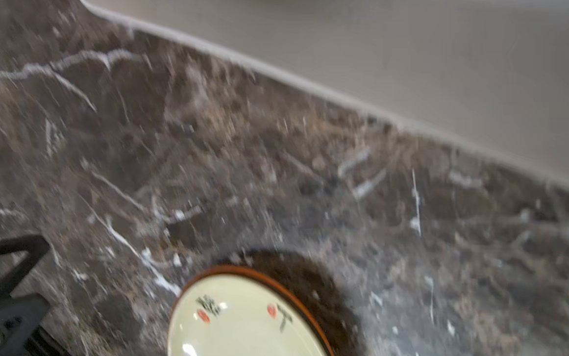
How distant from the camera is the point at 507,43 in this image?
7.15 inches

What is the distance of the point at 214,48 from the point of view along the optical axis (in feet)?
0.527

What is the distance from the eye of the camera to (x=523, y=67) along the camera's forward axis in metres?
0.180

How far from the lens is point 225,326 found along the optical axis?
0.815 ft

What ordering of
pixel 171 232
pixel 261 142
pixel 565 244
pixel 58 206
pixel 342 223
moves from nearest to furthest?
1. pixel 565 244
2. pixel 342 223
3. pixel 261 142
4. pixel 171 232
5. pixel 58 206

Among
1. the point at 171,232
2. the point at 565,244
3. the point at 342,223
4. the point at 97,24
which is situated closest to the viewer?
the point at 565,244

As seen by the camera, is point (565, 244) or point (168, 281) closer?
point (565, 244)

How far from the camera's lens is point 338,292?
0.733 feet

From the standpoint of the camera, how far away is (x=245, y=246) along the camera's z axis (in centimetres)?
25.1

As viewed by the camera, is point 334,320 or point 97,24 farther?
point 97,24

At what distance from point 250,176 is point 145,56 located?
0.141m

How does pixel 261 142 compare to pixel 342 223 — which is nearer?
pixel 342 223

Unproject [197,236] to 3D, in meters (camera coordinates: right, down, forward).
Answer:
(-0.074, 0.047, 0.270)

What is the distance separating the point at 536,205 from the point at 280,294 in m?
0.143

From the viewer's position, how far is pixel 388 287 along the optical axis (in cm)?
21.1

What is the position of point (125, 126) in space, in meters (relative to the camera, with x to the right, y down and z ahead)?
(-0.152, -0.046, 0.298)

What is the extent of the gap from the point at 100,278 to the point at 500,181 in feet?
1.160

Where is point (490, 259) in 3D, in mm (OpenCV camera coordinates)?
(107, 41, 190)

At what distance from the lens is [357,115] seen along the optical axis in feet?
0.701

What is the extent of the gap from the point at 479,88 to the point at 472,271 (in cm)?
9.0

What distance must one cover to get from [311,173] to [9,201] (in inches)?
17.10

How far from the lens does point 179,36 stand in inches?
6.61

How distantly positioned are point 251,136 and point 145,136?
11.1 cm
